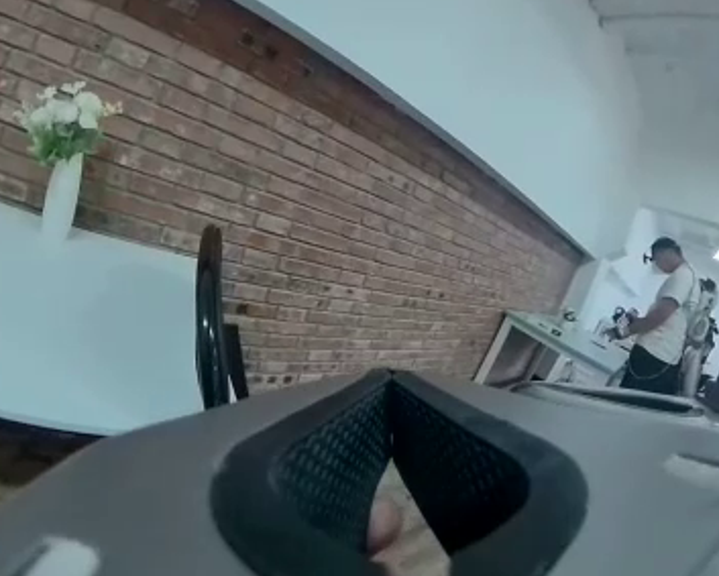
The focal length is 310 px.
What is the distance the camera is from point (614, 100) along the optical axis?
1563 mm

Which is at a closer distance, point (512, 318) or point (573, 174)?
point (573, 174)

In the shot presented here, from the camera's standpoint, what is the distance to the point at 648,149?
2.120 metres

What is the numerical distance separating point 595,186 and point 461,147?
159.4 centimetres

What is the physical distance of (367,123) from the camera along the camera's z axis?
3.034ft

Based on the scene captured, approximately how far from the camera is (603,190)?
195.0 centimetres

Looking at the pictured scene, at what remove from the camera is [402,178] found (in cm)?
109.9

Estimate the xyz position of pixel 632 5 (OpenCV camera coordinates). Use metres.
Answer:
(1.610, -1.598, 0.898)

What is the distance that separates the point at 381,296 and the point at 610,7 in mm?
2210

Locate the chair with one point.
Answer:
[216, 328]

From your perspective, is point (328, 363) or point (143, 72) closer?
point (143, 72)

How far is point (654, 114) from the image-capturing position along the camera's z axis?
79.00 inches

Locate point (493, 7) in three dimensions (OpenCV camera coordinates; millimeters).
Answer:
(493, -1039, 780)

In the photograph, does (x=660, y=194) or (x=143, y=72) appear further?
(x=660, y=194)

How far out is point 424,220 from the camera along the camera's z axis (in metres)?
1.256

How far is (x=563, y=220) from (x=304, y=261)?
1661 millimetres

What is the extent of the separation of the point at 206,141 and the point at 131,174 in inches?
8.42

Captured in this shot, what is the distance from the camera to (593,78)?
1.314 m
